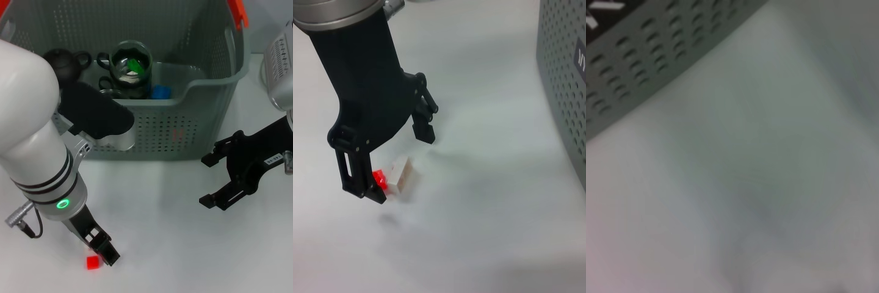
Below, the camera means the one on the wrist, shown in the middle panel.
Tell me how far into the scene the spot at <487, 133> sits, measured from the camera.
35.4 centimeters.
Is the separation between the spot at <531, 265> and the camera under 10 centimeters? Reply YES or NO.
NO.
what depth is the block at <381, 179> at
32.7 centimeters.
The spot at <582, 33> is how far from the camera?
24.4 centimeters.
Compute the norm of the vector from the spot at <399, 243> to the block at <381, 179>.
6.1 centimeters.
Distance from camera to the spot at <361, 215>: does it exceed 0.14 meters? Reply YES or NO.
YES.
